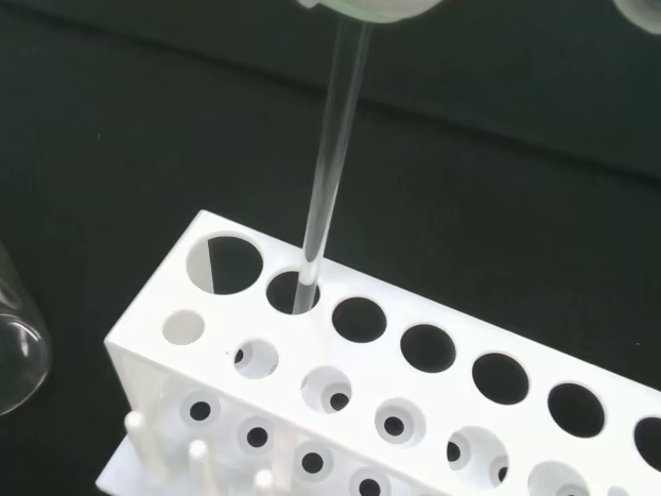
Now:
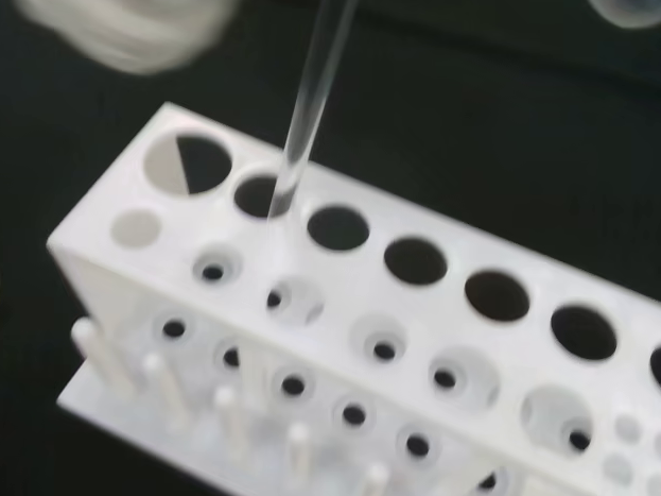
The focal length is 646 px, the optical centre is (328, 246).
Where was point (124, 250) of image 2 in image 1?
[172, 346]
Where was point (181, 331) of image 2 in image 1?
[208, 412]
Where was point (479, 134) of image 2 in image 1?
[469, 222]
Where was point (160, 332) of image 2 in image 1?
[189, 413]
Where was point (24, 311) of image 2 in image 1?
[63, 398]
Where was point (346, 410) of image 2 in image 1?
[363, 485]
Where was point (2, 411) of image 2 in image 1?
[45, 494]
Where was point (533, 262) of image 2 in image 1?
[529, 348]
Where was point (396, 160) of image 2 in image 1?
[397, 248]
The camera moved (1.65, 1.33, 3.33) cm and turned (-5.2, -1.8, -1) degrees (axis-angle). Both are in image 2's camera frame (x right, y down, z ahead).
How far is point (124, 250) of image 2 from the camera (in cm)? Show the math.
Match in image 1: (172, 346)
Lens distortion: small
Corrected for the turn = (172, 346) rotated by (5.2, 1.8, 1) degrees = (194, 284)
Shift in x = 194 - 124 = 70 px
Pixels from centre = 194 - 328 = -134 px
Depth = (focal length * move right - pixels from centre * move ahead) / shift = (646 * 1.65 - (-134) * 3.33) / 70 = (1065.9 - (-446.22)) / 70 = 1512.12 / 70 = 21.6 cm
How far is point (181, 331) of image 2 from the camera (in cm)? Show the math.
Match in image 1: (208, 412)
Lens distortion: small
Corrected for the turn = (208, 412) rotated by (5.2, 1.8, 1) degrees = (229, 348)
Shift in x = 229 - 181 = 48 px
Pixels from centre = 229 - 328 = -99 px
Depth = (focal length * move right - pixels from centre * move ahead) / shift = (646 * 1.65 - (-99) * 3.33) / 48 = (1065.9 - (-329.67)) / 48 = 1395.57 / 48 = 29.1 cm
